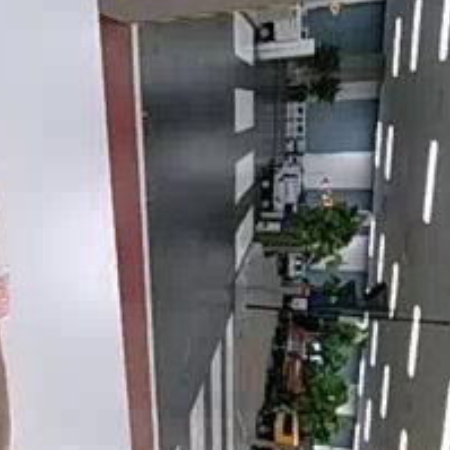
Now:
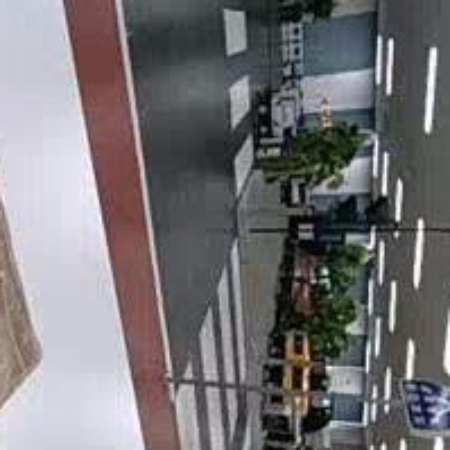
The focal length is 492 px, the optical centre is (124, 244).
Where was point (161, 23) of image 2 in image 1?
[176, 102]
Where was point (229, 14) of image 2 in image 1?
[239, 94]
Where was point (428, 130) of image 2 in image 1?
[427, 219]
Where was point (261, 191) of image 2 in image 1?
[260, 264]
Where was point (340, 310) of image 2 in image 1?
[331, 391]
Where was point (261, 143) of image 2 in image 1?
[262, 217]
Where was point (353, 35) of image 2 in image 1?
[355, 118]
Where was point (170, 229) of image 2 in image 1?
[169, 306]
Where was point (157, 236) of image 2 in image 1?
[155, 314]
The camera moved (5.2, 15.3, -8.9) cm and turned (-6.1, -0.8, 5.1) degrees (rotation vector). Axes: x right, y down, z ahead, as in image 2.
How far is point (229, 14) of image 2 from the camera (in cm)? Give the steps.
In image 1: (239, 94)
Lens distortion: small
Without the rotation = (239, 94) rotated by (6.1, 0.8, -5.1) degrees = (234, 23)
Shift in y = 23 - 14 = 9 px, too small to triangulate
Estimated depth ~ 624.9 cm
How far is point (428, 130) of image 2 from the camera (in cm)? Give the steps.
In image 1: (427, 219)
Lens distortion: small
Without the rotation = (427, 219) rotated by (6.1, 0.8, -5.1) degrees = (435, 138)
Shift in y = 138 - 130 = 8 px, too small to triangulate
Estimated depth ~ 749.4 cm
